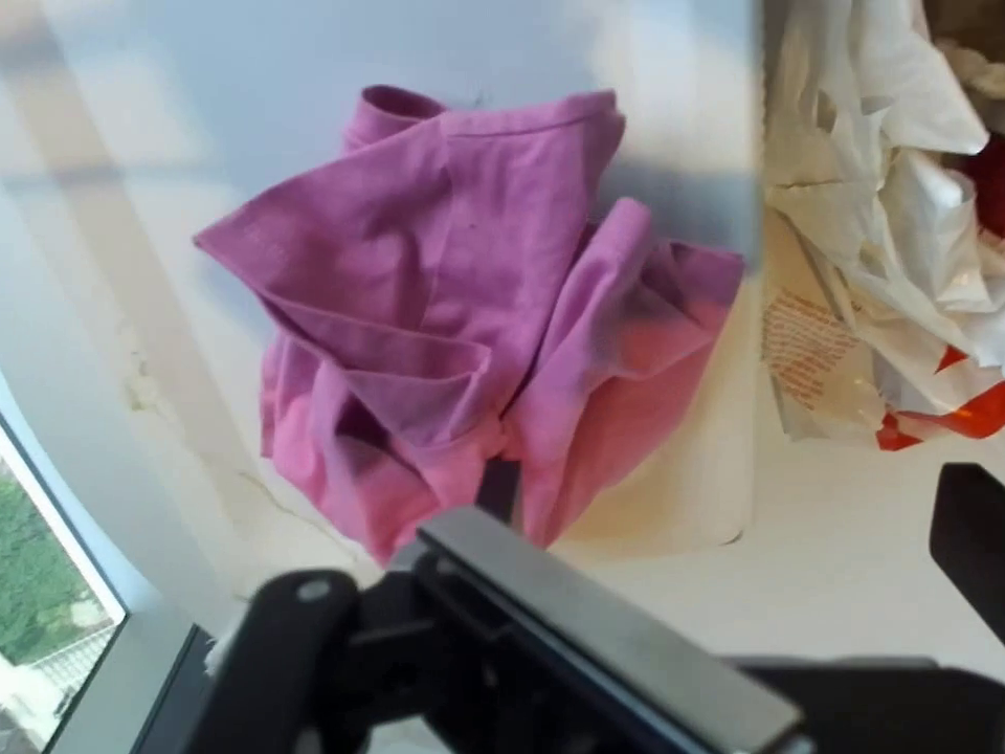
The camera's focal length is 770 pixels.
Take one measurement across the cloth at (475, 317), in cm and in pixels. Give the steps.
Actual size: about 15.3 cm
Opposite edges: (339, 159), (616, 480)
Apparent size = sqrt((616 - 339)^2 + (480 - 159)^2) = 424 px
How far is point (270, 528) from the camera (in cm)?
38.1
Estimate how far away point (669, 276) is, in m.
0.26
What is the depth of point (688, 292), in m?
0.27
